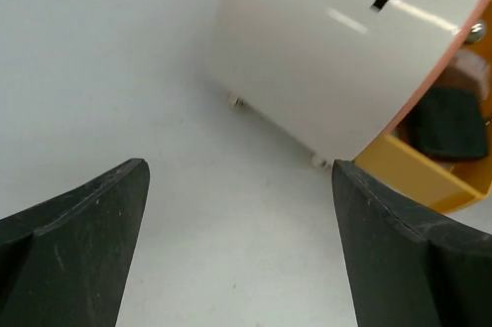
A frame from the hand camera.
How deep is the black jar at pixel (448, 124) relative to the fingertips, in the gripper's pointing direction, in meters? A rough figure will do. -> About 0.13 m.
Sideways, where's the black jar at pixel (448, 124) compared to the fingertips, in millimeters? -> Around 175 mm to the right.
